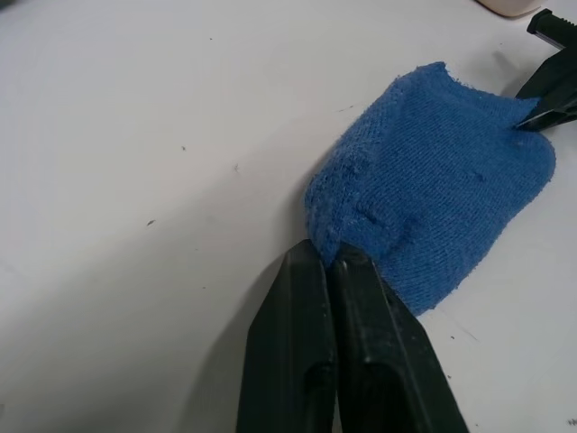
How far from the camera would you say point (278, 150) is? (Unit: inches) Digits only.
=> 4.6
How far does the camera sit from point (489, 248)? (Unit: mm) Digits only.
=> 118
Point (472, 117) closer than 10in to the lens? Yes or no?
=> Yes.
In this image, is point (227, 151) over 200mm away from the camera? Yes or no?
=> No.
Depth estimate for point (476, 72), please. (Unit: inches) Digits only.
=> 8.2
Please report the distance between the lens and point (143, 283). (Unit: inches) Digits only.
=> 3.3
